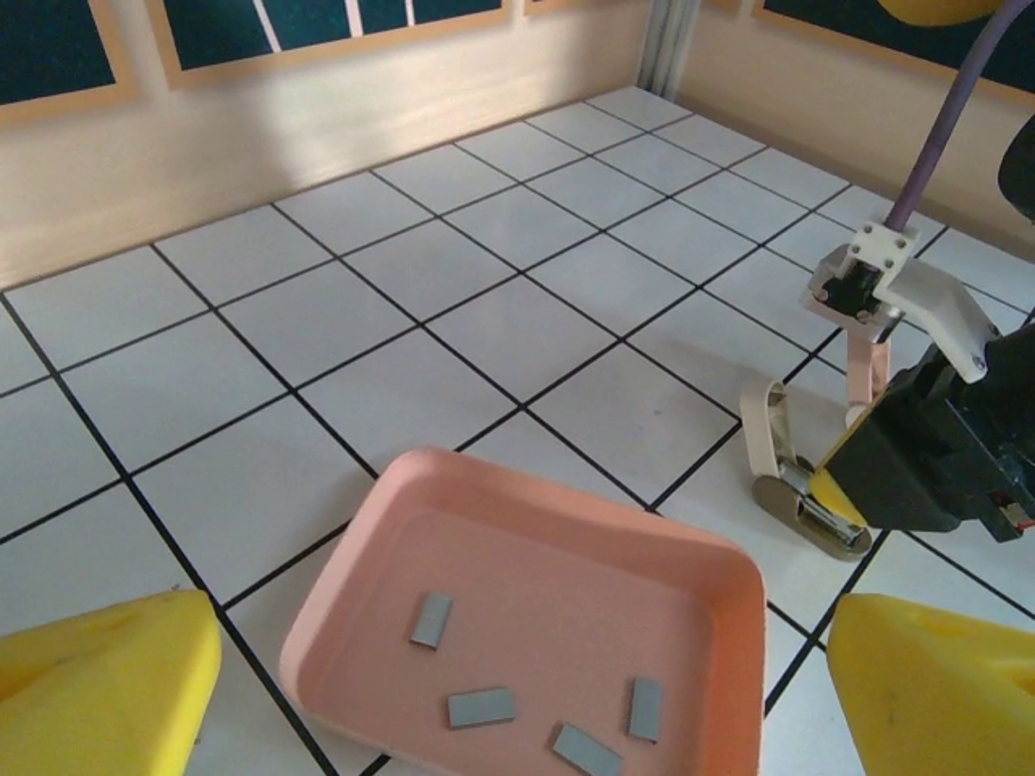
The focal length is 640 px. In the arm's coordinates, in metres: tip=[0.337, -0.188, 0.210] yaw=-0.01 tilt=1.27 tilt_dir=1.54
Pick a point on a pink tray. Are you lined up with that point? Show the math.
Pink tray: at (584, 594)
Where the gripper would land if lowered vertically: below the picture
Error right in the picture ≈ 0.050 m
Error up in the picture ≈ 0.115 m
Picture right, in the arm's axes = (cos(yaw), sin(yaw)) = (cos(-0.01), sin(-0.01)) = (1.000, -0.010)
Picture up, in the arm's axes = (-sin(yaw), cos(yaw)) = (0.010, 1.000)
Move = error right * picture right + error up * picture up = 0.050 * (1.000, -0.010) + 0.115 * (0.010, 1.000) = (0.051, 0.115) m
Goal = tip + move = (0.337, -0.188) + (0.051, 0.115) = (0.388, -0.073) m
Distance to move = sqrt(0.051^2 + 0.115^2) = 0.126 m
Lined up (within 0.02 m)? 0.126 >= 0.02, so no
